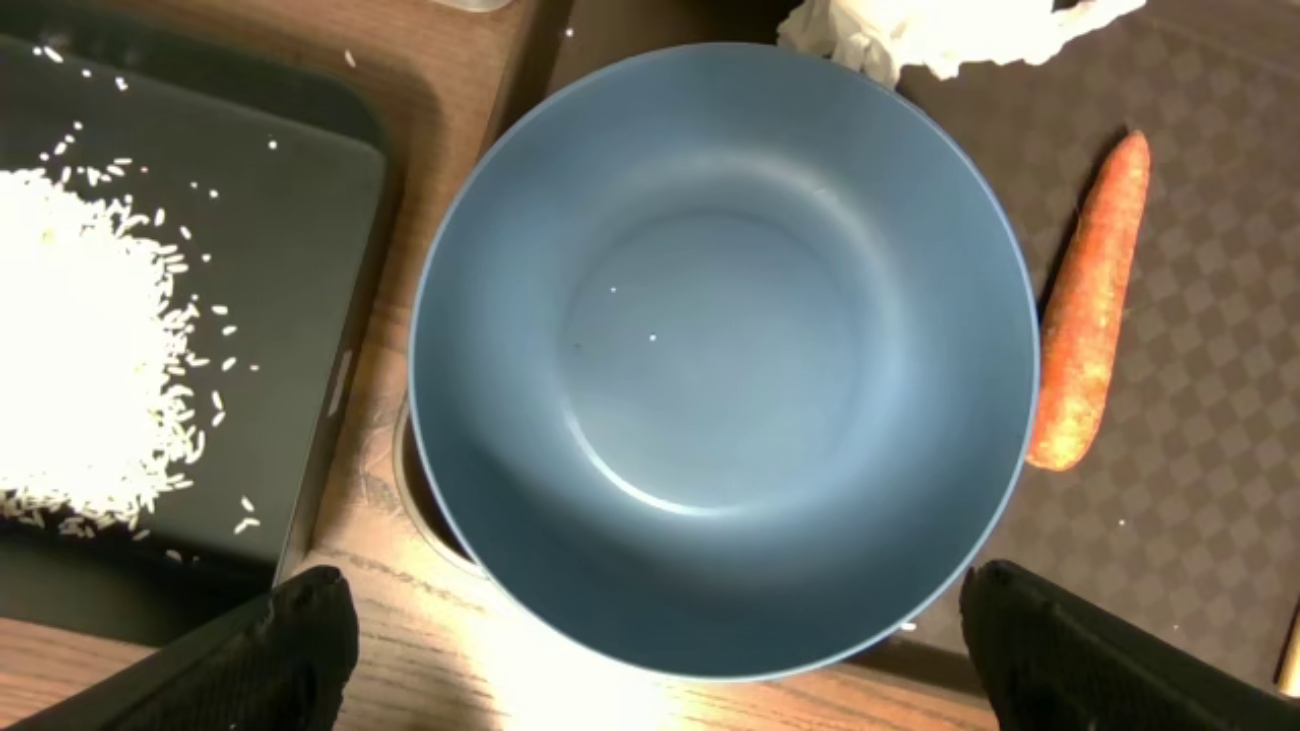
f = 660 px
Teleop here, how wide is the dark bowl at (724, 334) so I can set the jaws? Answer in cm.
approximately 19.7 centimeters
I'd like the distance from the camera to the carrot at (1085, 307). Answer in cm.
approximately 24.4 centimeters
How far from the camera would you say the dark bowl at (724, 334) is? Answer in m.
approximately 0.252 meters
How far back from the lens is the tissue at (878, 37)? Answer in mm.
approximately 235 millimeters
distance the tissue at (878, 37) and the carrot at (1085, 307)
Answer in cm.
approximately 12.6 centimeters
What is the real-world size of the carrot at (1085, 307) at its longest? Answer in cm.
approximately 12.8 centimeters
